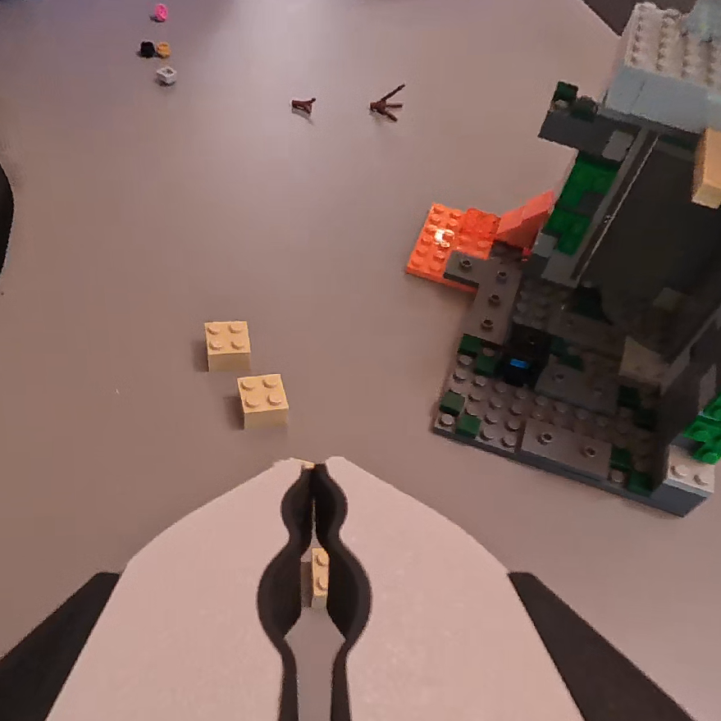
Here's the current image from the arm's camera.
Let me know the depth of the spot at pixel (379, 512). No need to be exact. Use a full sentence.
The spot at pixel (379, 512) appears at a camera distance of 0.11 metres.
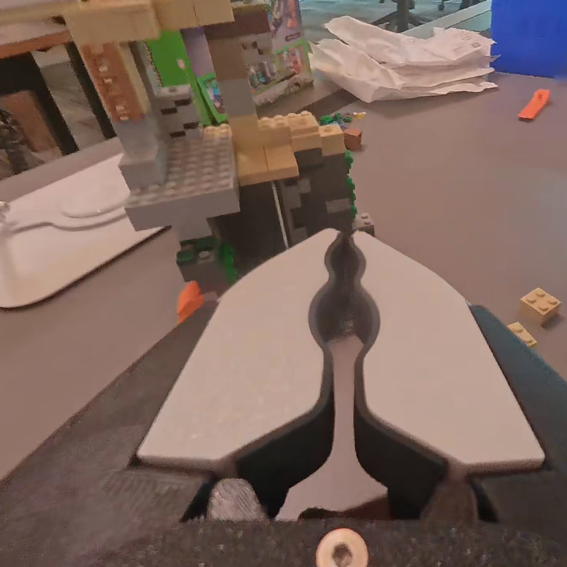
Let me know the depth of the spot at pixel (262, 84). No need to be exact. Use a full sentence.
The spot at pixel (262, 84) appears at a camera distance of 0.54 metres.
